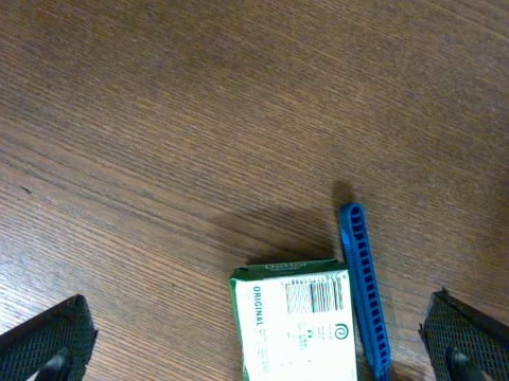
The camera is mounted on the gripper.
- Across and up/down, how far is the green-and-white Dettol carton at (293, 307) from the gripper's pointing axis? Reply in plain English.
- The gripper should go 1 centimetre right and 4 centimetres down.
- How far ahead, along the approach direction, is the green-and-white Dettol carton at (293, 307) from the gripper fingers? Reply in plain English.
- Around 5 centimetres forward.
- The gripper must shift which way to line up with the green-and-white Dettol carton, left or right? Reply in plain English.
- Hmm, right.
